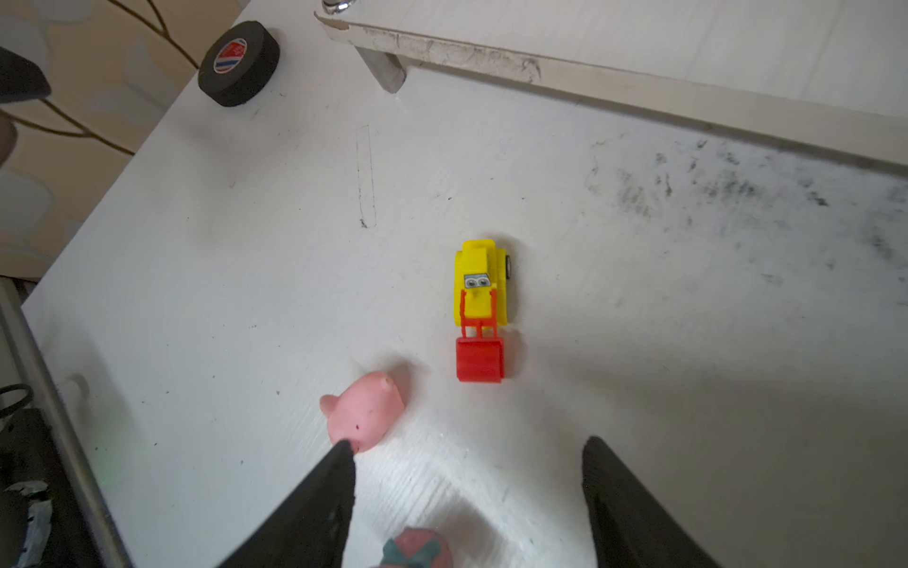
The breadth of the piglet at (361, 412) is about 1.6 inches.
